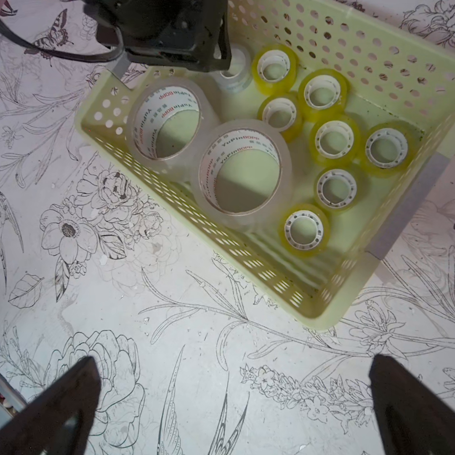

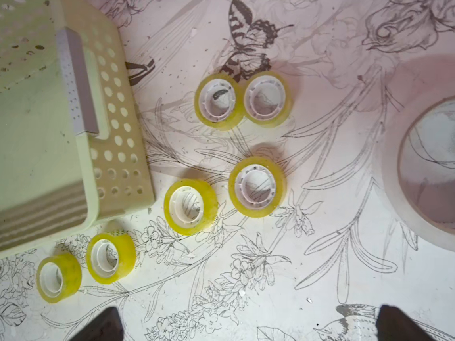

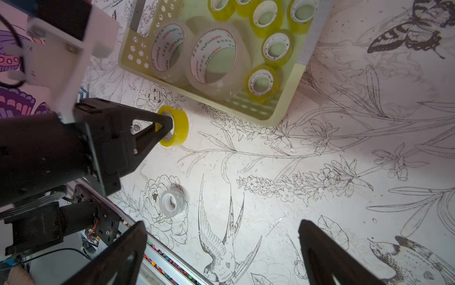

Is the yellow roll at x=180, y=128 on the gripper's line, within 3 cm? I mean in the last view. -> No.
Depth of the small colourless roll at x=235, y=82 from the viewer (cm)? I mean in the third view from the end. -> It's 33 cm away.
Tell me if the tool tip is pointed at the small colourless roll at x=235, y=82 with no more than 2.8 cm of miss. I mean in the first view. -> No.
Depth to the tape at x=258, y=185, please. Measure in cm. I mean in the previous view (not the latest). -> 24 cm from the camera.
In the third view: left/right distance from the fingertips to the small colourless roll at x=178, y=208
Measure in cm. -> 8 cm left, roughly.
